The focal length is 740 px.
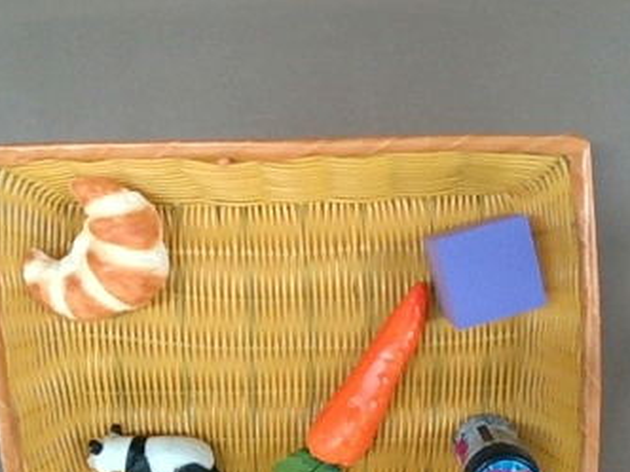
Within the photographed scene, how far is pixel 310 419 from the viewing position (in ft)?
1.758

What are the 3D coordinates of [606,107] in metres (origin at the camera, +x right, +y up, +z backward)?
(0.206, 0.090, -0.522)

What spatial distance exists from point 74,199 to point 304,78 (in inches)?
7.16

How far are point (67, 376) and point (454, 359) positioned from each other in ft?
0.920

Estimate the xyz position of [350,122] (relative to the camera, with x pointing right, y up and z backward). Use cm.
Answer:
(2.5, 7.9, -53.1)

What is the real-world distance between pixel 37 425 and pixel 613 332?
0.418 m

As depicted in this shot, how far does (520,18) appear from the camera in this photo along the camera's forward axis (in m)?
0.523

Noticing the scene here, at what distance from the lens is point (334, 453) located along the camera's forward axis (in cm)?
49.7

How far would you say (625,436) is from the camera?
529 millimetres

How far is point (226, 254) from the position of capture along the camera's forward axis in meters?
0.533

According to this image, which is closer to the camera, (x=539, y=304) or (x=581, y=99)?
(x=539, y=304)

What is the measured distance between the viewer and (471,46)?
0.525 metres

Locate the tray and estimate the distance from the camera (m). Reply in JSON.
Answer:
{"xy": [0, 412], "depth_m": 0.480}

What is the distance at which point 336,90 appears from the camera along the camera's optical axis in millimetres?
530

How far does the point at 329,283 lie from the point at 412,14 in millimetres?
196

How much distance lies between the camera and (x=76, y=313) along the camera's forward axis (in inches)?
19.64

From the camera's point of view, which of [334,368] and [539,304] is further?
[334,368]
